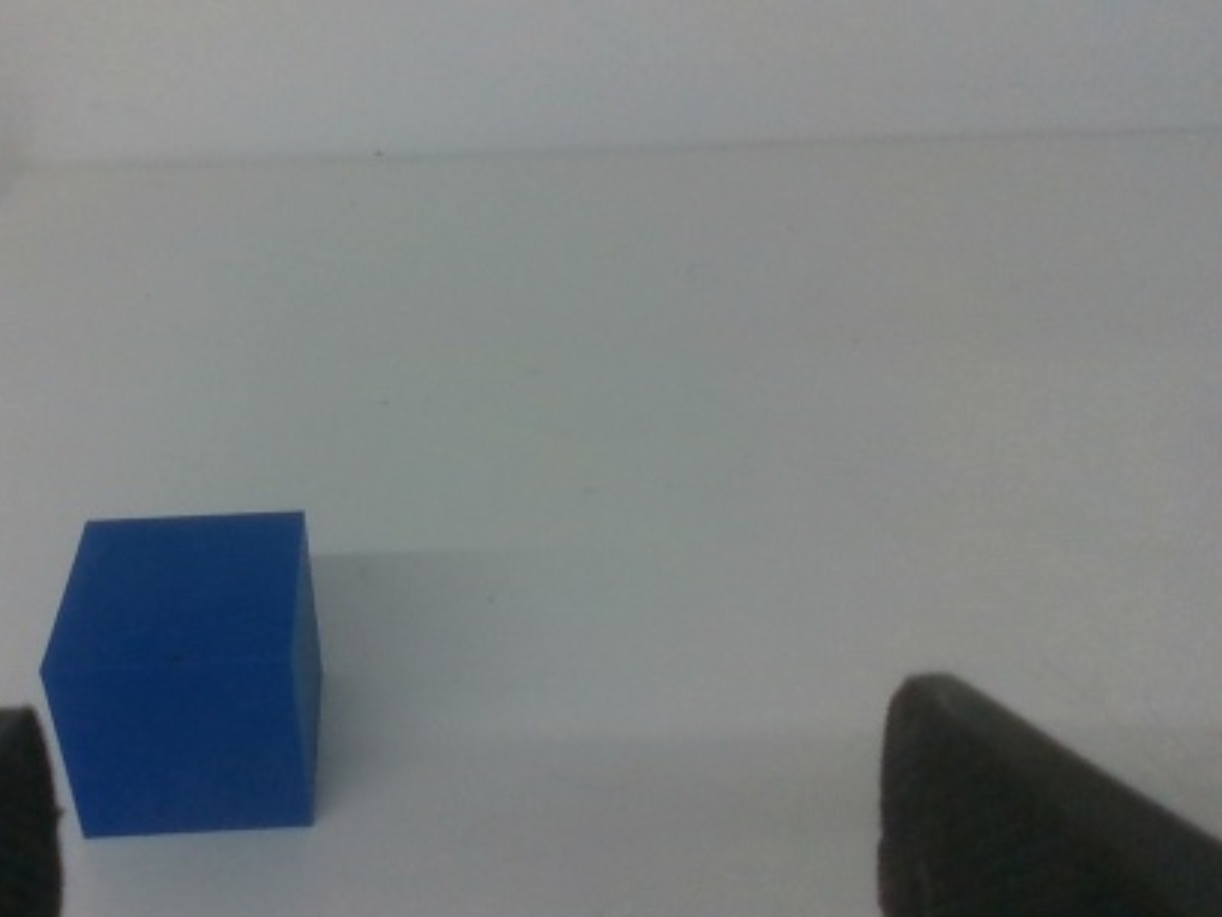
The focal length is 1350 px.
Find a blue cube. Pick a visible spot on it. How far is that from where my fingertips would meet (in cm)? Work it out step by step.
Where the fingertips would meet: at (480, 795), depth ≈ 11.9 cm
Blue cube: at (181, 672), depth ≈ 26.8 cm
Forward = object depth − fingertip depth = 26.8 − 11.9 = 14.9 cm
Right of the fingertips ≈ -5.4 cm
Down from the fingertips ≈ 1.5 cm
Total distance = √(forward² + right² + down²) = √(14.9² + (-5.4)² + 1.5²) = 15.9 cm
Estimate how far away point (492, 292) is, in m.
0.503
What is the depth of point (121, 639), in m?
0.273
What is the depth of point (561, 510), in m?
0.390
